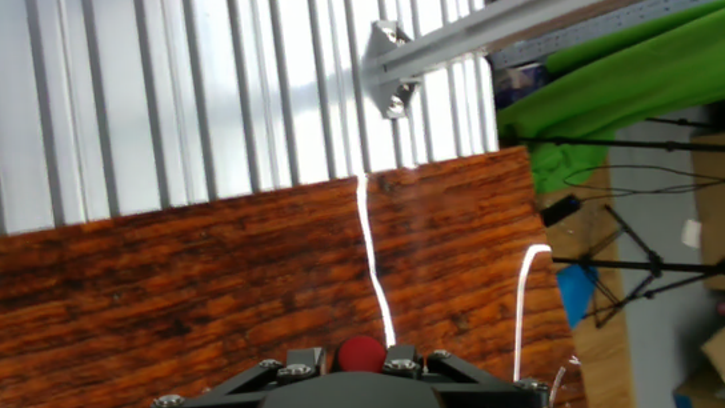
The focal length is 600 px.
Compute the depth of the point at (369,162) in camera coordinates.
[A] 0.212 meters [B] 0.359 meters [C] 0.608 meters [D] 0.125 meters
C
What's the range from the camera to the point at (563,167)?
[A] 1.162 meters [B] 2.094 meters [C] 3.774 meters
B
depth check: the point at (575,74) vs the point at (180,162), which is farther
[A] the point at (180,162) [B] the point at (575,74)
B
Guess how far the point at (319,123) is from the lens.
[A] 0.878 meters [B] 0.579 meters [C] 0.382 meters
B
